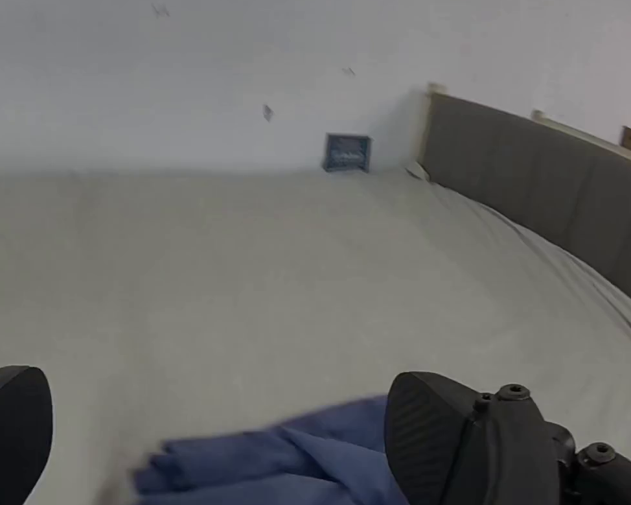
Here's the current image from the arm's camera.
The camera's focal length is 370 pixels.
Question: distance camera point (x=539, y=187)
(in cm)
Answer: Approximately 87 centimetres.

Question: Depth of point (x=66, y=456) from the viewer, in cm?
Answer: Approximately 27 centimetres.

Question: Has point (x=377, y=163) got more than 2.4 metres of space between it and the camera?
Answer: No.

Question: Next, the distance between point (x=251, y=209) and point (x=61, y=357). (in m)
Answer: Approximately 0.56 metres.

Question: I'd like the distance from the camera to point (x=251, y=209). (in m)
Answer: Approximately 0.85 metres.

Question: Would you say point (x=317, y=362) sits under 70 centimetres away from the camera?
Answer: Yes.

